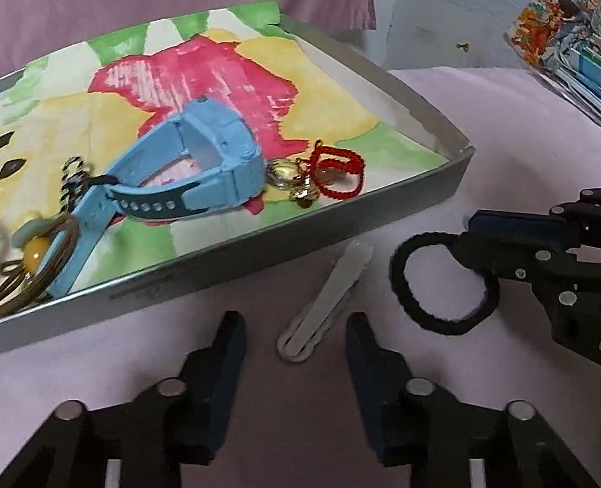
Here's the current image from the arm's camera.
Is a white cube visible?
Nope.
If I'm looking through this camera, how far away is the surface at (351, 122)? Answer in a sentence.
It's 21.4 cm away.
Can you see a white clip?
Yep.
